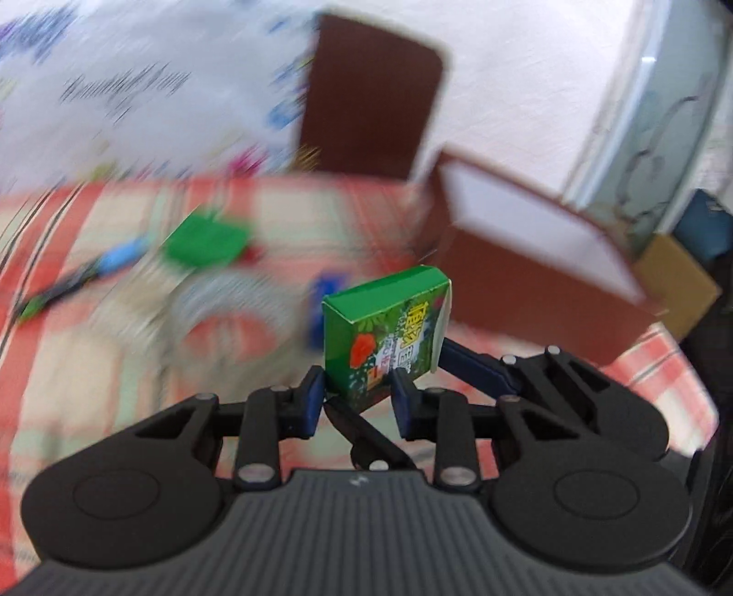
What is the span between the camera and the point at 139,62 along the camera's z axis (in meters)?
0.27

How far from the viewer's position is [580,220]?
15.64 inches

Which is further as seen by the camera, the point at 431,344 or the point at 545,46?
the point at 545,46

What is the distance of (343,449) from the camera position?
0.20 meters

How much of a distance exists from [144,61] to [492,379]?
46.3cm

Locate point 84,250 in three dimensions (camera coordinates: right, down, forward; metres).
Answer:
(-0.257, -0.042, 0.246)

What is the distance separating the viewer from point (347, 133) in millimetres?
447

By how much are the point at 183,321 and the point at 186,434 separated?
146 mm

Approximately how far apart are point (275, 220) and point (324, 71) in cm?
21.5

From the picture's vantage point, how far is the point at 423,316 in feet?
0.50

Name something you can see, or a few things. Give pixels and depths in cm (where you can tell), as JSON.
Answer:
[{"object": "blue tape roll", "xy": [318, 322]}, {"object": "small green printed box", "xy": [385, 330], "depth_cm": 13.7}, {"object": "plaid tablecloth", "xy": [115, 367], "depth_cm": 18.6}, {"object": "clear tape roll", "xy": [229, 298]}, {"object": "flat green box", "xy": [206, 243], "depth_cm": 24.6}, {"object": "marker", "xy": [92, 271], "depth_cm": 22.1}]

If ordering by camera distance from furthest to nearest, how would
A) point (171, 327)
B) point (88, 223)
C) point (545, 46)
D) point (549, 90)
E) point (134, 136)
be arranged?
point (549, 90)
point (545, 46)
point (134, 136)
point (88, 223)
point (171, 327)

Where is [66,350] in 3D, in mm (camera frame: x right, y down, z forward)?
(-210, 40, 179)

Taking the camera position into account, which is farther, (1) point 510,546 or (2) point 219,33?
(2) point 219,33

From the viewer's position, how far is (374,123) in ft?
1.47

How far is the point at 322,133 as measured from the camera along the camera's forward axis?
0.44 metres

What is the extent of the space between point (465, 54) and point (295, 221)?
1.280 ft

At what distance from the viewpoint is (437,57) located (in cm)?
40.2
